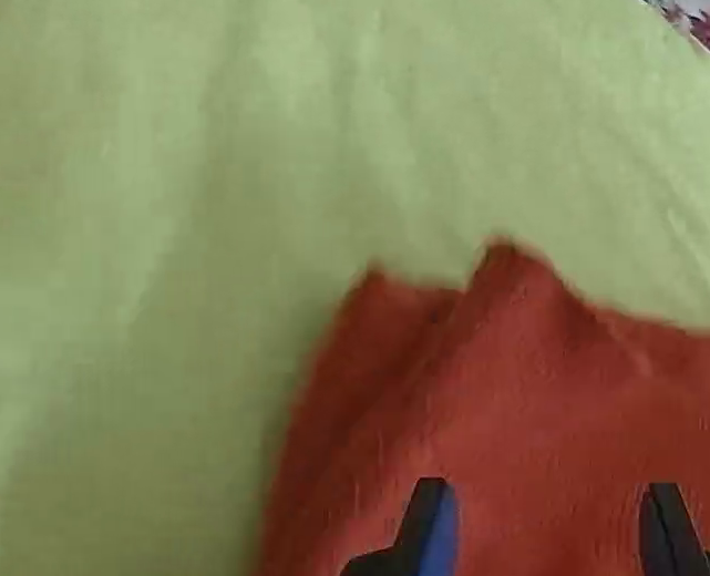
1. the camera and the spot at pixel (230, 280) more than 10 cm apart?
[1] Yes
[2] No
1
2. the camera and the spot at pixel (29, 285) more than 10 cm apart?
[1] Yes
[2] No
1
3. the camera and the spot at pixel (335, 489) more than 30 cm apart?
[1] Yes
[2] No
2
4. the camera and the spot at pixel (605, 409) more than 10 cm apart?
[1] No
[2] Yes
2
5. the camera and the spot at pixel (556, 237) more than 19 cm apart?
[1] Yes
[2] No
1
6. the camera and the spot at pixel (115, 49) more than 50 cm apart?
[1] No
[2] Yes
1
